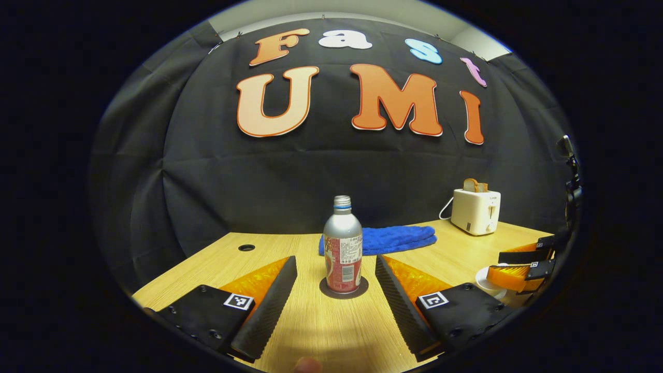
the bottle @ 342,233 width estimate: 4.9 centimetres
depth at the bottle @ 342,233: 19.1 centimetres
farther object (the dark round coaster @ 332,294 | the blue cloth @ 387,240): The blue cloth
